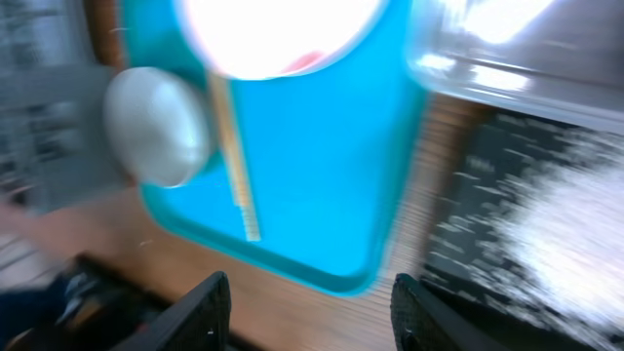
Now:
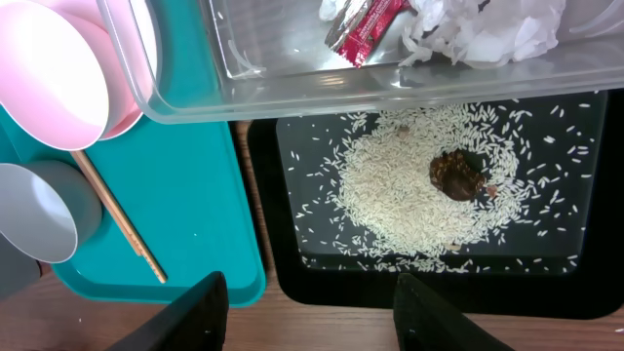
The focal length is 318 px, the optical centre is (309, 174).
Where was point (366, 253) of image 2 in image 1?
[504, 290]
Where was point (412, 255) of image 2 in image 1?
[563, 314]
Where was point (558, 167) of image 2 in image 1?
out of view
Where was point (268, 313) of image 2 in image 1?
[353, 308]
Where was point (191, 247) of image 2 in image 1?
[301, 216]
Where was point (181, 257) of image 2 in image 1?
[284, 223]
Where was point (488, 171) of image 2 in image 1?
out of view
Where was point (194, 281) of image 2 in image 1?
[286, 250]
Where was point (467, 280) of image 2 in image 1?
out of view
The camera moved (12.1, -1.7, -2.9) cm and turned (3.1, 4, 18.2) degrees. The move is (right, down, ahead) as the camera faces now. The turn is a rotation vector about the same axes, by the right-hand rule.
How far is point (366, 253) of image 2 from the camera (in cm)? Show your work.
Match in image 1: (504, 290)
Lens distortion: small
Corrected for the turn = (504, 290) rotated by (-3.1, -4, -18.2) degrees = (506, 242)
Shift in x = 506 - 366 = 140 px
Pixels from centre = 506 - 309 = 197 px
Depth = (focal length · move right - pixels from centre · move ahead) / shift = (318 · 12.1 - 197 · (-2.9)) / 140 = (3847.8 - (-571.3)) / 140 = 4419.1 / 140 = 31.6 cm
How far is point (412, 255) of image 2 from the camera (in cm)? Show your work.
Match in image 1: (563, 314)
Lens distortion: small
Corrected for the turn = (563, 314) rotated by (-3.1, -4, -18.2) degrees = (565, 246)
Shift in x = 565 - 412 = 153 px
Pixels from centre = 565 - 309 = 256 px
Depth = (focal length · move right - pixels from centre · move ahead) / shift = (318 · 12.1 - 256 · (-2.9)) / 153 = (3847.8 - (-742.4)) / 153 = 4590.2 / 153 = 30.0 cm
